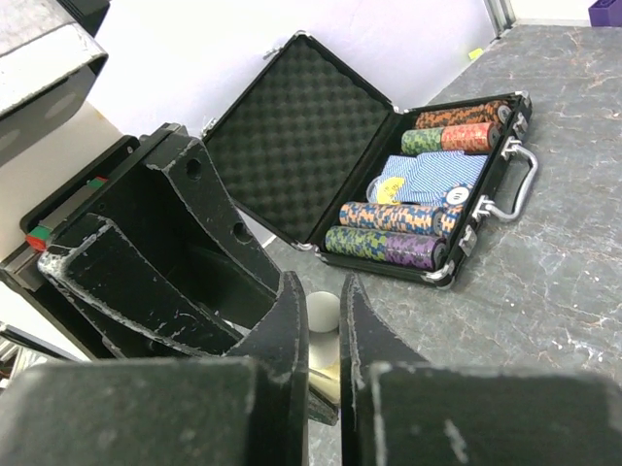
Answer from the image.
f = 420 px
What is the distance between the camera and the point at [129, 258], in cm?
13.4 cm

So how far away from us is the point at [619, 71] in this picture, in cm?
51.1 cm

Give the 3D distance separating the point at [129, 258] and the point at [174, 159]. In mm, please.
37 mm

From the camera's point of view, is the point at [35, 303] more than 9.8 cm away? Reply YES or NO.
YES

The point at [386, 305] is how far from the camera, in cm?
49.8 cm

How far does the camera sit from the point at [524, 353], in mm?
369 mm

